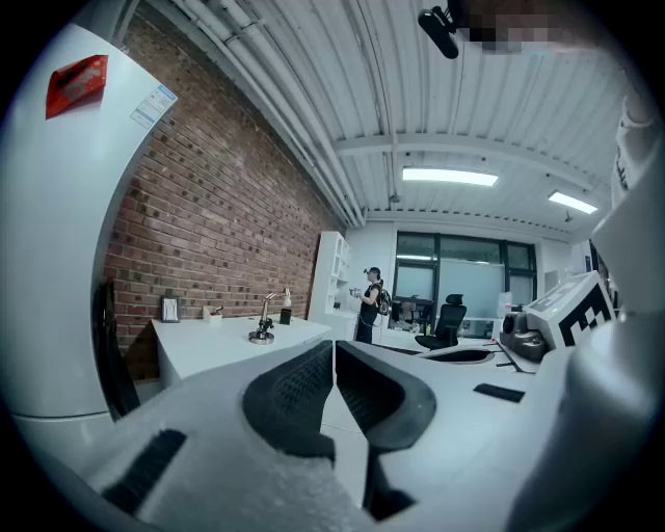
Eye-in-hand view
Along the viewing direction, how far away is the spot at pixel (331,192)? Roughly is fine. 2.29m
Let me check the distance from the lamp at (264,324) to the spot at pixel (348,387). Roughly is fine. 0.87m
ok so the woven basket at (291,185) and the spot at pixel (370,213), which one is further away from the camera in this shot I don't see any woven basket in this image.
